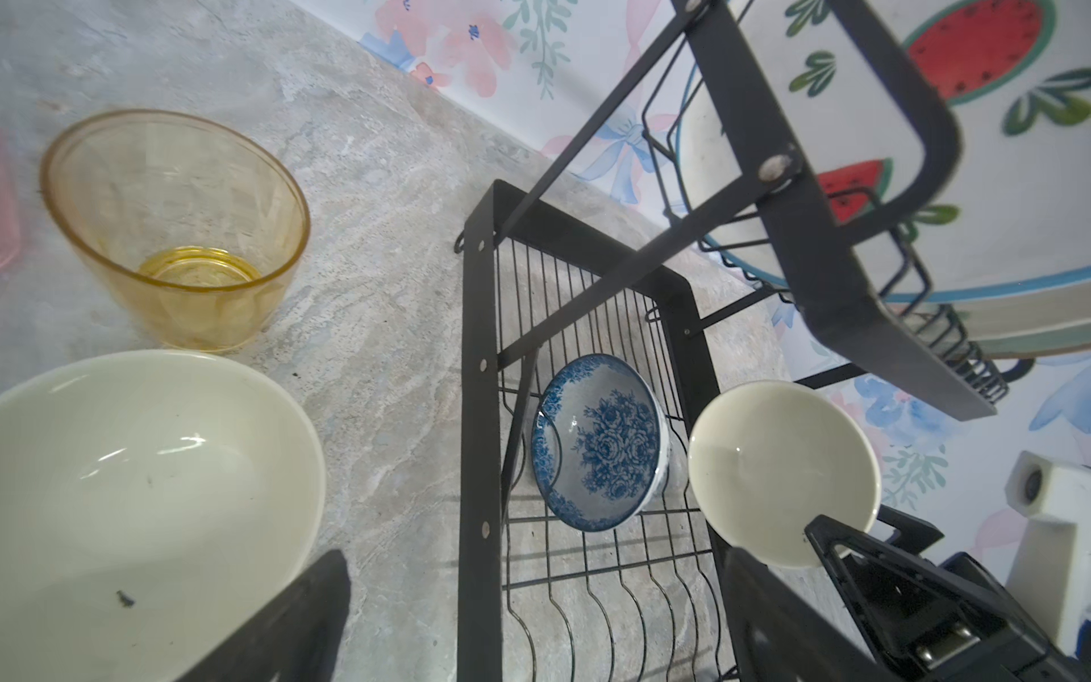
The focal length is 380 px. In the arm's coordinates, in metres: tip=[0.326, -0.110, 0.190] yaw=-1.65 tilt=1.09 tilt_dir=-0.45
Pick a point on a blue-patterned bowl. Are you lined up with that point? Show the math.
Blue-patterned bowl: at (600, 444)
Spot straight below the gripper: (357, 578)
Gap right in the picture ≈ 0.164 m
Gap up in the picture ≈ 0.090 m
Picture right, in the arm's axes = (cos(yaw), sin(yaw)) = (cos(-1.65), sin(-1.65)) = (-0.079, -0.997)
Picture up, in the arm's axes = (-sin(yaw), cos(yaw)) = (0.997, -0.079)
Move = gap right × picture right + gap up × picture up = 0.164 × (-0.079, -0.997) + 0.090 × (0.997, -0.079) = (0.077, -0.171) m
New position = tip + move = (0.326, -0.110) + (0.077, -0.171) = (0.403, -0.281) m
Distance to move = √(0.077² + (-0.171)²) = 0.188 m
Lined up (within 0.02 m)? 0.188 ≥ 0.02, so no
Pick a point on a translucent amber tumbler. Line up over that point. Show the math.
Translucent amber tumbler: at (199, 249)
Spot straight below the gripper: (357, 578)
Gap right in the picture ≈ -0.126 m
Gap up in the picture ≈ 0.162 m
Picture right, in the arm's axes = (cos(yaw), sin(yaw)) = (cos(-1.65), sin(-1.65)) = (-0.079, -0.997)
Picture up, in the arm's axes = (-sin(yaw), cos(yaw)) = (0.997, -0.079)
Move = gap right × picture right + gap up × picture up = -0.126 × (-0.079, -0.997) + 0.162 × (0.997, -0.079) = (0.171, 0.113) m
New position = tip + move = (0.326, -0.110) + (0.171, 0.113) = (0.497, 0.003) m
Distance to move = √(0.171² + 0.113²) = 0.205 m
Already lined up (within 0.02 m)? 0.205 ≥ 0.02, so no
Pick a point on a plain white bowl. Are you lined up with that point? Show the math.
Plain white bowl: at (165, 470)
Spot straight below the gripper: (357, 578)
Gap right in the picture ≈ -0.102 m
Gap up in the picture ≈ 0.045 m
Picture right, in the arm's axes = (cos(yaw), sin(yaw)) = (cos(-1.65), sin(-1.65)) = (-0.079, -0.997)
Picture up, in the arm's axes = (-sin(yaw), cos(yaw)) = (0.997, -0.079)
Move = gap right × picture right + gap up × picture up = -0.102 × (-0.079, -0.997) + 0.045 × (0.997, -0.079) = (0.053, 0.098) m
New position = tip + move = (0.326, -0.110) + (0.053, 0.098) = (0.379, -0.012) m
Distance to move = √(0.053² + 0.098²) = 0.111 m
Lined up (within 0.02 m)? 0.111 ≥ 0.02, so no
